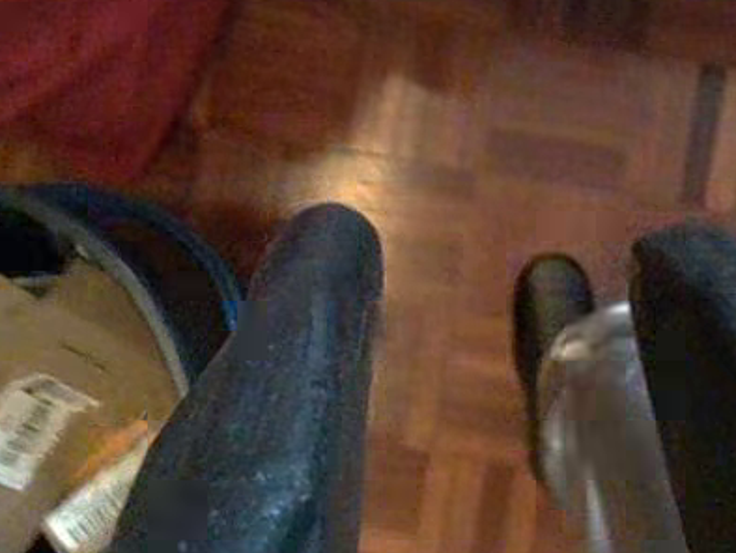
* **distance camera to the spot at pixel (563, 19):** 25 in.
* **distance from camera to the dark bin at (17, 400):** 19 in.
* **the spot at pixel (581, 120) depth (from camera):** 25 in.
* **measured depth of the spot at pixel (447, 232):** 26 in.
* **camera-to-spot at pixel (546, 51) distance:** 25 in.
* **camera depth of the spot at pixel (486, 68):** 25 in.
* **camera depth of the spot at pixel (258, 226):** 27 in.
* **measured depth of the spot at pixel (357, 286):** 3 in.
